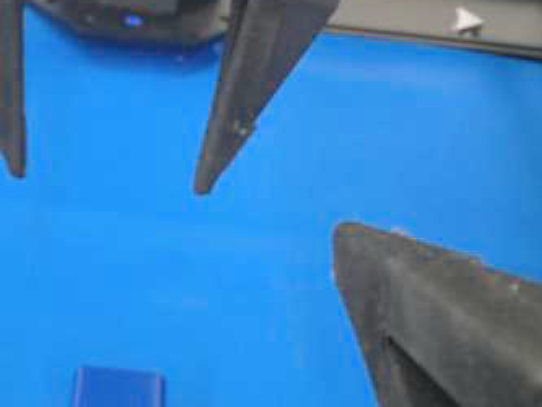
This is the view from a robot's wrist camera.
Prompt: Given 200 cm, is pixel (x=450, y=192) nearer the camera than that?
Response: Yes.

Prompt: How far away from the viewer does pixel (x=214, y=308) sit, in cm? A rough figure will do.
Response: It's roughly 55 cm from the lens.

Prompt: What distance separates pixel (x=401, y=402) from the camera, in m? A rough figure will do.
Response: 0.13 m, roughly.

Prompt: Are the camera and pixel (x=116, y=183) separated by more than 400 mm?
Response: Yes.

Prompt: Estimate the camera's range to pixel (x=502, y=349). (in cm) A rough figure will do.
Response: I'd estimate 10 cm.

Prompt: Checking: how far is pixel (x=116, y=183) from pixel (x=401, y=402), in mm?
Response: Estimated: 499 mm.

